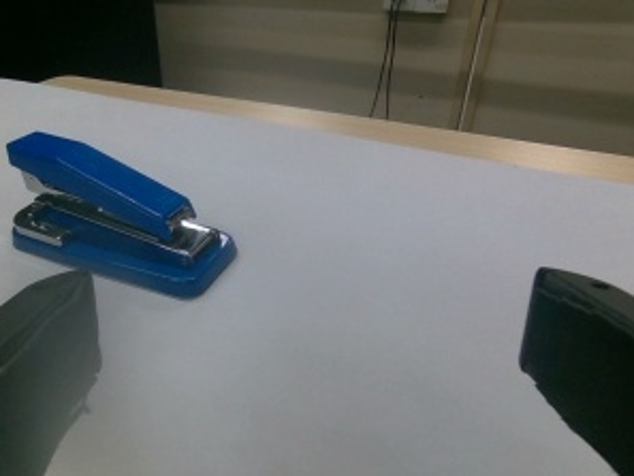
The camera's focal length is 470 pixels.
To grasp the stapler at (107,223), what opening width is needed? Answer in meters.
About 0.058 m, judging by the image.
